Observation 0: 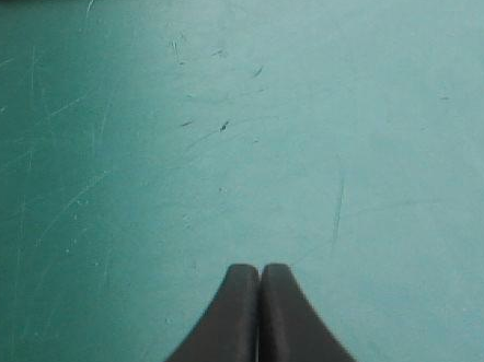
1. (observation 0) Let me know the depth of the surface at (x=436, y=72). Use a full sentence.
The surface at (x=436, y=72) appears at a camera distance of 25.0 cm.
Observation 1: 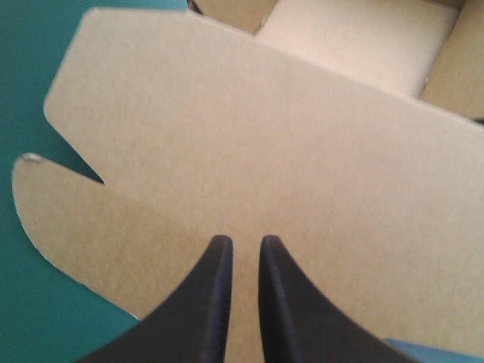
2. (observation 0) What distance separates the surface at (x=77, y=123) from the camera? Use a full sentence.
Relative to the camera, the surface at (x=77, y=123) sits at a depth of 25.8 cm.
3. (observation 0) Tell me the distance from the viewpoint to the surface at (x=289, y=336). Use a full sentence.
The surface at (x=289, y=336) appears at a camera distance of 8.8 cm.
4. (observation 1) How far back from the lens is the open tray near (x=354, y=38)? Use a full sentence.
The open tray near (x=354, y=38) has a depth from the camera of 41.6 cm.
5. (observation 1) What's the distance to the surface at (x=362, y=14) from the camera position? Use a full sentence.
Relative to the camera, the surface at (x=362, y=14) sits at a depth of 42.6 cm.
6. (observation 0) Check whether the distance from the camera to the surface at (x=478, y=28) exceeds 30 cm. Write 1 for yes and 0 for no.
0
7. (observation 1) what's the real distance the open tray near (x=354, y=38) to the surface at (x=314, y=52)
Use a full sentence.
The Euclidean distance from the open tray near (x=354, y=38) to the surface at (x=314, y=52) measures 4.8 cm.
